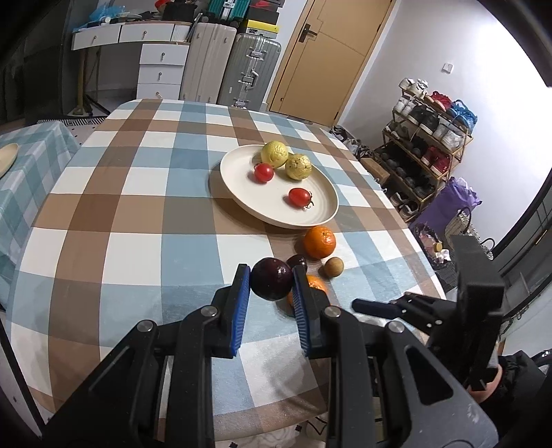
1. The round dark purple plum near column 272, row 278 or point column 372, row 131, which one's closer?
round dark purple plum near column 272, row 278
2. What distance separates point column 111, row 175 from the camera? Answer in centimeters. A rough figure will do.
31
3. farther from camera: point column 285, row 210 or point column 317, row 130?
point column 317, row 130
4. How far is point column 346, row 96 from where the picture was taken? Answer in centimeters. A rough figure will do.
277
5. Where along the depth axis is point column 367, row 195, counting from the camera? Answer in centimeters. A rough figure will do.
57
